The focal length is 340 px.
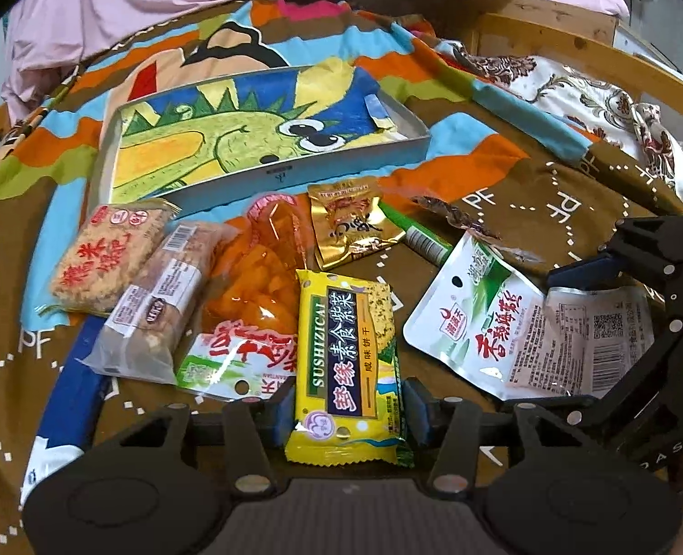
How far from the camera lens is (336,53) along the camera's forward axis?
0.480 m

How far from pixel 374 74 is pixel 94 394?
0.513 metres

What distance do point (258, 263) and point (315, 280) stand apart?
0.037 m

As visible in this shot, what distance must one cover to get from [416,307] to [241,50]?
0.518 m

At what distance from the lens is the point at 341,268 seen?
0.724 feet

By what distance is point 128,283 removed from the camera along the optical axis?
182 millimetres

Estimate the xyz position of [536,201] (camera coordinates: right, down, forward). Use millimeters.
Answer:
(170, -70, 255)

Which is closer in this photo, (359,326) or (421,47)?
(359,326)

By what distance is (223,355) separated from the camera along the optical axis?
0.161m

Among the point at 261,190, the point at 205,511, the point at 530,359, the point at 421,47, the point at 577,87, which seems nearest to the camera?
the point at 205,511

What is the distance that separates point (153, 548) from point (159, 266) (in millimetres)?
178

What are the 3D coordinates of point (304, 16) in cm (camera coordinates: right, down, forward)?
(-7.3, -49.1, 48.6)

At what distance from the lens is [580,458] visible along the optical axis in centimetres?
5.3

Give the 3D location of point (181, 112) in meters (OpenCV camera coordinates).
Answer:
(-0.222, -0.234, 0.391)

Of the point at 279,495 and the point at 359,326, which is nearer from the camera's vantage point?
the point at 279,495

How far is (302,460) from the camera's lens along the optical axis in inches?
4.71

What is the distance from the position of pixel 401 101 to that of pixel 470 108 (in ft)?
0.316

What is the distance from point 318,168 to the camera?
0.996 feet

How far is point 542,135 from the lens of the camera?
328 millimetres

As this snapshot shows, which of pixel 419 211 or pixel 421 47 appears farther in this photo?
pixel 421 47

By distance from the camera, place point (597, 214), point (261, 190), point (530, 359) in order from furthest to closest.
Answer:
point (261, 190) → point (597, 214) → point (530, 359)

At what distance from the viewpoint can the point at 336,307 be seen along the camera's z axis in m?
0.170

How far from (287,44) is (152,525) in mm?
614
